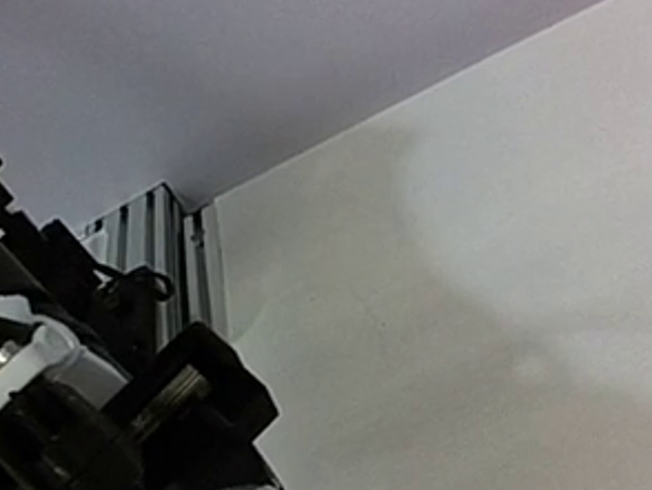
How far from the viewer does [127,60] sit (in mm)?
605

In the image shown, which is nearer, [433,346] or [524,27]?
[433,346]

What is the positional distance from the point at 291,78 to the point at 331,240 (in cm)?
18.9

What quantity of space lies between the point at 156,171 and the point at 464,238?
323 millimetres

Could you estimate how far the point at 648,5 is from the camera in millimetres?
548

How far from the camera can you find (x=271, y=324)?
19.46 inches

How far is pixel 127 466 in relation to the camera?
0.345ft

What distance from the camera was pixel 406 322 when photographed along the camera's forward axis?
443 millimetres

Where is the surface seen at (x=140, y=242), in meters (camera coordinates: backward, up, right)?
(-0.630, 0.002, -0.157)

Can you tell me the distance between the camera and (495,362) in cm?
39.3

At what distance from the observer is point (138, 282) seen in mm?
569

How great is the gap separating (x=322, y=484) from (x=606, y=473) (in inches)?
5.83

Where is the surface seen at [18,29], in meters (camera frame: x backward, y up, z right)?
(-0.568, 0.177, -0.250)

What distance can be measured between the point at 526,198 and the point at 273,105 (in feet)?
0.90

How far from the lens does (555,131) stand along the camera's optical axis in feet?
1.64

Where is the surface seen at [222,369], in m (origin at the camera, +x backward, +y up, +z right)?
(-0.184, -0.031, -0.025)

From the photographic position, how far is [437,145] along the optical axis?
1.798 feet

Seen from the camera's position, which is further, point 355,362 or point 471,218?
point 471,218

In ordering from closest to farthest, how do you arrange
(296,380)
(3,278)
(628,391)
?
(3,278) < (628,391) < (296,380)

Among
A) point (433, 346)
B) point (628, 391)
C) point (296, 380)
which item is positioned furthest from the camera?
point (296, 380)

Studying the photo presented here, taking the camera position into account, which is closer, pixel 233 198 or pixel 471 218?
pixel 471 218

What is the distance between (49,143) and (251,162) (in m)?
0.18

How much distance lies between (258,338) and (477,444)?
18.0 centimetres
